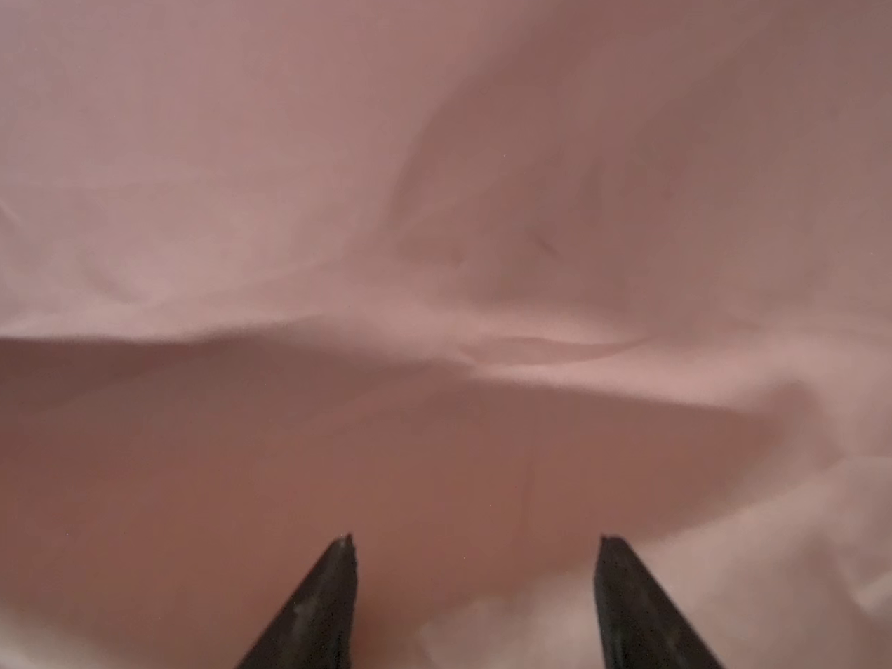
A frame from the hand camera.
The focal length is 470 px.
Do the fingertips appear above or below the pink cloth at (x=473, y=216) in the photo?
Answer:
The fingertips appear below the pink cloth at (x=473, y=216) in the photo.
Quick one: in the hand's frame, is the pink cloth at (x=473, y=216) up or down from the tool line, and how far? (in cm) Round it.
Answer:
Go 5 cm up.
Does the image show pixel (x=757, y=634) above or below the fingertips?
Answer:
In the image, pixel (x=757, y=634) is below the fingertips.
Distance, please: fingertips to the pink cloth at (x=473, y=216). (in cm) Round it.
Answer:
It's 8 cm.
